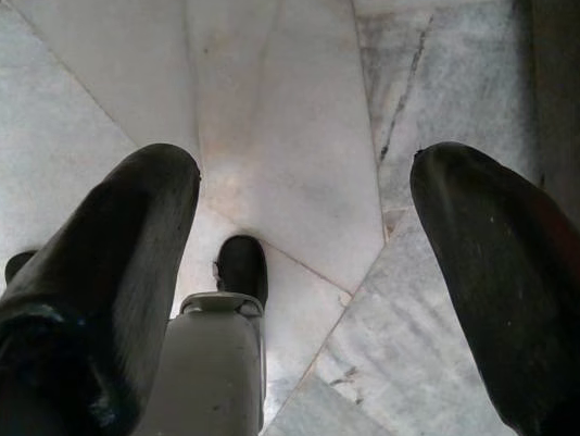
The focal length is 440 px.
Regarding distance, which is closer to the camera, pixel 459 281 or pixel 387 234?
pixel 459 281

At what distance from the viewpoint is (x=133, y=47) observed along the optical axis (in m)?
0.603

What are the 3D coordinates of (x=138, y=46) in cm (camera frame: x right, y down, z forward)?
(-20.9, -23.7, 60.3)

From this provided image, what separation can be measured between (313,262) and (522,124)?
367mm

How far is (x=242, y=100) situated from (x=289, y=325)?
1.085 ft

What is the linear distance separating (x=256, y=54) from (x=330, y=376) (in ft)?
1.578

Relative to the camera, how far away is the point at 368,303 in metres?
0.643

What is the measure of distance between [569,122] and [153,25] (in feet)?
1.775

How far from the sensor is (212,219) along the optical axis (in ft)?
2.031

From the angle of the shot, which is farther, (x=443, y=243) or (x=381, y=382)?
(x=381, y=382)

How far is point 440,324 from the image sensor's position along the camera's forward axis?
645 millimetres

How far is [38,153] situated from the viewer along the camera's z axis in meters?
0.606

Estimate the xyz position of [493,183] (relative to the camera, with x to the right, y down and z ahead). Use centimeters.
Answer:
(3.5, -0.6, 7.4)

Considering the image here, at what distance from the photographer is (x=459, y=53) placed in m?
0.630

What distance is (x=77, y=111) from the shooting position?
0.605m

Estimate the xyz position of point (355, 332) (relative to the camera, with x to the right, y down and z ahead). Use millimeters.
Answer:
(97, 169, 647)

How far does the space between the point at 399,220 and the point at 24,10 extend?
591 millimetres

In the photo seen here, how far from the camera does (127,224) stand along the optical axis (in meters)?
0.067

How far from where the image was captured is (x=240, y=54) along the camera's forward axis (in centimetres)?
61.0

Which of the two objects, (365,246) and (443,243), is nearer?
(443,243)

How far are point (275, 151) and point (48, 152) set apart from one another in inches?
12.29
